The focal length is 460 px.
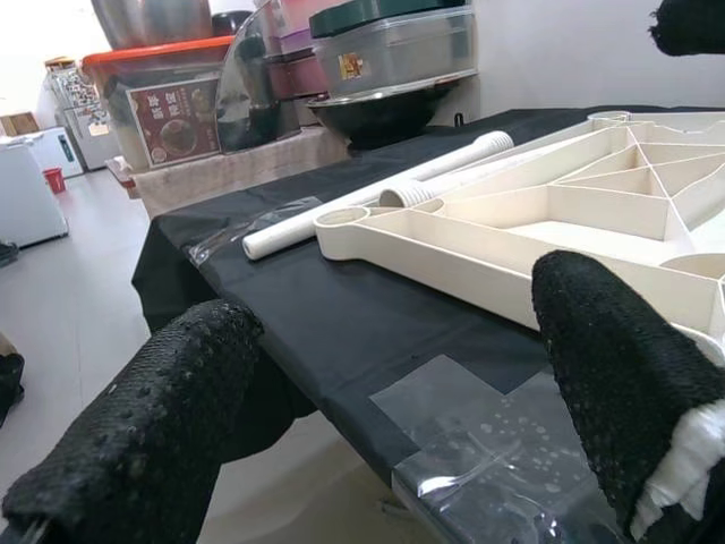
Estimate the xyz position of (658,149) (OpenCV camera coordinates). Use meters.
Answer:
(0.293, -0.113, 0.445)

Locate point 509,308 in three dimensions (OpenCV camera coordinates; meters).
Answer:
(0.095, 0.029, 0.292)

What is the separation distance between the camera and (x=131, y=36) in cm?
107.1

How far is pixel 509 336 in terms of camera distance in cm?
28.7

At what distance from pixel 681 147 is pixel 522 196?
0.173m

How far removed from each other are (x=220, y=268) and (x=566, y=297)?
0.426 metres

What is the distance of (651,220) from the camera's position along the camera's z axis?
1.100ft

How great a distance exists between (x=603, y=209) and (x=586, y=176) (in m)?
0.076

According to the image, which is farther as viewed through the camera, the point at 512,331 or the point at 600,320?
the point at 512,331

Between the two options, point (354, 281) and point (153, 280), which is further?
point (153, 280)

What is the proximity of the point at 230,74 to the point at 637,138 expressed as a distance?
965mm

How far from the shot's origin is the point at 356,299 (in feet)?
1.195

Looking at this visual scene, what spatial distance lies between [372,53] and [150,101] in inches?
20.88

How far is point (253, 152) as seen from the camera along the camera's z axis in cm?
118.2

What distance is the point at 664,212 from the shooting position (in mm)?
327

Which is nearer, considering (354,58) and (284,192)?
(284,192)

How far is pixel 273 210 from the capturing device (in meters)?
0.582

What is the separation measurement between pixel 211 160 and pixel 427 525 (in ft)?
3.575

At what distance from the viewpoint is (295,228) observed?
0.486 m

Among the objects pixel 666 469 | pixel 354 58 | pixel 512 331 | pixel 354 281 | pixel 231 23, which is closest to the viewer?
pixel 666 469

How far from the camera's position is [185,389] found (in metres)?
0.070

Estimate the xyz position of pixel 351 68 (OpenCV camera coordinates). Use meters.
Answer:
(-0.023, -0.455, 1.061)

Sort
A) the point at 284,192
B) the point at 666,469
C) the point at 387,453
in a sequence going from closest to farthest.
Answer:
the point at 666,469, the point at 387,453, the point at 284,192
